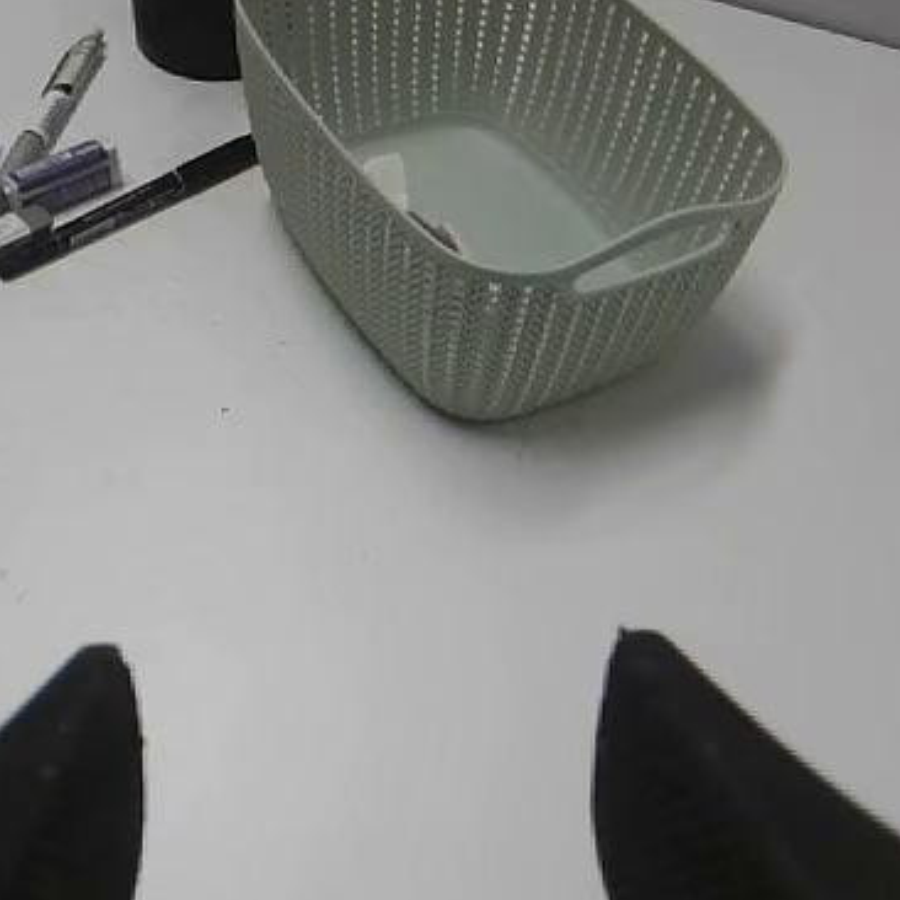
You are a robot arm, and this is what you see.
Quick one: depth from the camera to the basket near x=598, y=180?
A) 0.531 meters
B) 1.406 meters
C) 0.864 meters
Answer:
A
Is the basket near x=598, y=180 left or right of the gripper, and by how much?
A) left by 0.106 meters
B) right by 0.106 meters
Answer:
B
